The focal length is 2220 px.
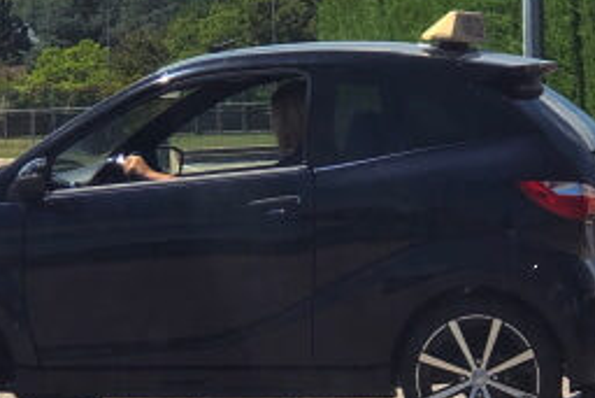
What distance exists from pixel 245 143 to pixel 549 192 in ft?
5.26

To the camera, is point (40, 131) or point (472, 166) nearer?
point (472, 166)

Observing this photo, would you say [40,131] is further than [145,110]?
Yes

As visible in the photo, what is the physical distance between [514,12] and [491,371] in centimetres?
1821

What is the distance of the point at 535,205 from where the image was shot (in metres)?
10.00

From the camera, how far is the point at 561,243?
9.94m

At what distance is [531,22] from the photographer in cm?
2154

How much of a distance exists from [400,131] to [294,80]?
0.59 metres

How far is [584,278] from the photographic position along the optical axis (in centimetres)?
991

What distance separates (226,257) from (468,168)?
47.1 inches

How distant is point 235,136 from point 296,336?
3.92 ft

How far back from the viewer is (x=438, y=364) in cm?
1006

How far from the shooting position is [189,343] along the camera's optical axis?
1037 cm

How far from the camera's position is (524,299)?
992cm

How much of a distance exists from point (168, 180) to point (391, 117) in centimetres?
110

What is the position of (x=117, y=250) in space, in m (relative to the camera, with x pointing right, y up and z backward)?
(-0.85, -0.24, -10.44)

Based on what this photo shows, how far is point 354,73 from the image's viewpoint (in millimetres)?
10403

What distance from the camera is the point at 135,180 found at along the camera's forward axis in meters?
10.6

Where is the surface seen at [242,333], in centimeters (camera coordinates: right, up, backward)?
(-25, -63, -1030)

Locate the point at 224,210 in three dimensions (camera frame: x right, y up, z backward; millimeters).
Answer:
(-340, -54, -10322)
